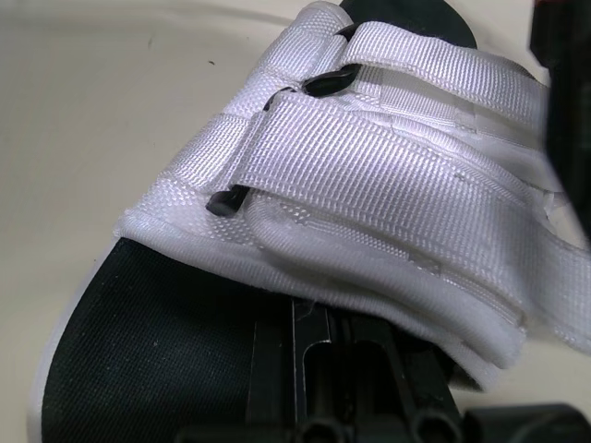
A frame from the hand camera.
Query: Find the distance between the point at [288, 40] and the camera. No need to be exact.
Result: It's roughly 96 millimeters from the lens.
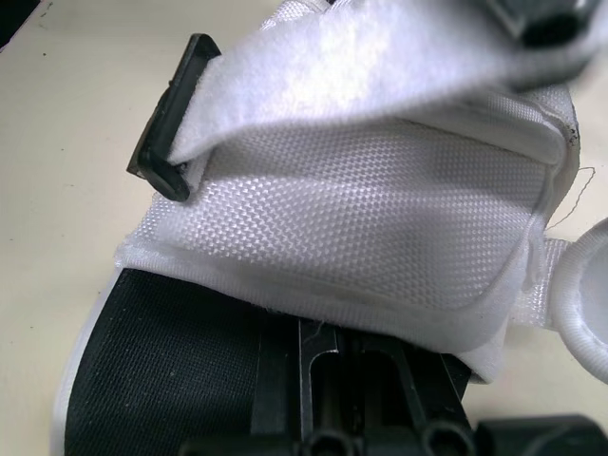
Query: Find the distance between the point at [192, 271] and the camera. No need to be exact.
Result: It's roughly 67 millimeters from the lens.
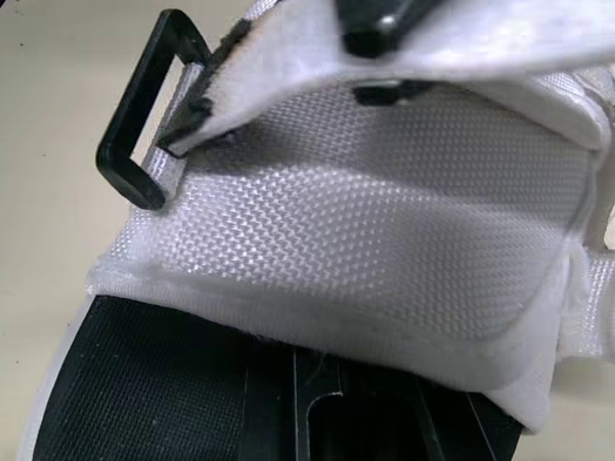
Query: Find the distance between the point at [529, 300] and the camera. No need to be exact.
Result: It's roughly 73 millimeters from the lens.
